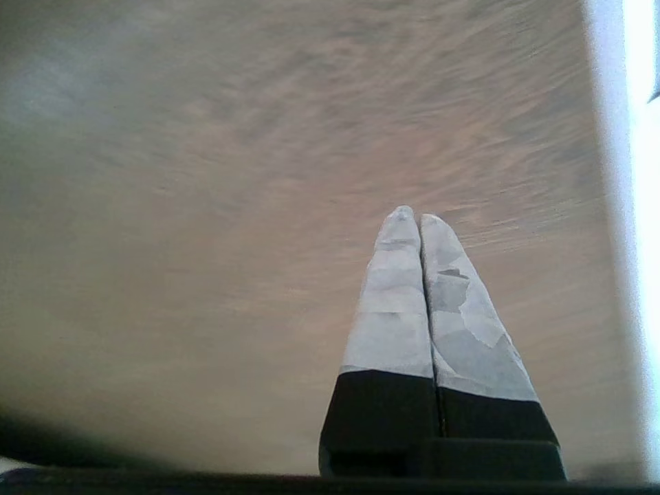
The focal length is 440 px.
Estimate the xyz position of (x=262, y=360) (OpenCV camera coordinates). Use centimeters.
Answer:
(-12.3, 20.7, 82.2)

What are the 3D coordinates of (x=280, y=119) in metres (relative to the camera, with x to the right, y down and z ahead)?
(-0.052, -0.136, 0.478)

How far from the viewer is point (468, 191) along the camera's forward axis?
1.830ft

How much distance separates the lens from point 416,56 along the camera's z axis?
43.0 centimetres

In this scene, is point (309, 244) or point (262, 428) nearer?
point (309, 244)

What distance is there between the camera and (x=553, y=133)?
1.622 feet

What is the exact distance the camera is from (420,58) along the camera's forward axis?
0.431m

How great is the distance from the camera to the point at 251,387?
2.911 feet

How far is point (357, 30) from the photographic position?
41.3cm

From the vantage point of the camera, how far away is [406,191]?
55.4 cm

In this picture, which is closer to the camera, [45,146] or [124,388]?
[45,146]

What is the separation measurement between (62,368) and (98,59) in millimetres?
587

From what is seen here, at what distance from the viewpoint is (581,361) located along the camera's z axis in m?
0.919

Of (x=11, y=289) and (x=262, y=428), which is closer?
(x=11, y=289)

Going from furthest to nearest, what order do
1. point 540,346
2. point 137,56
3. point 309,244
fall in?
point 540,346
point 309,244
point 137,56

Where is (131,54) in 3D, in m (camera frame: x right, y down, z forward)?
(-0.184, -0.179, 0.429)

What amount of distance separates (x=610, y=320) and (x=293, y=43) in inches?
29.68

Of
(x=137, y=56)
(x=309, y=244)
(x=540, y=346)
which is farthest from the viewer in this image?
(x=540, y=346)

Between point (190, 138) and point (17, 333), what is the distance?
477 millimetres

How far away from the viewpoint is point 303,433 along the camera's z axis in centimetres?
105.4

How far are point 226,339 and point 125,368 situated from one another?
0.648 feet

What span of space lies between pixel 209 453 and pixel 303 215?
2.630 ft

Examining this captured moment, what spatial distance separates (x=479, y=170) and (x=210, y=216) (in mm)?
341
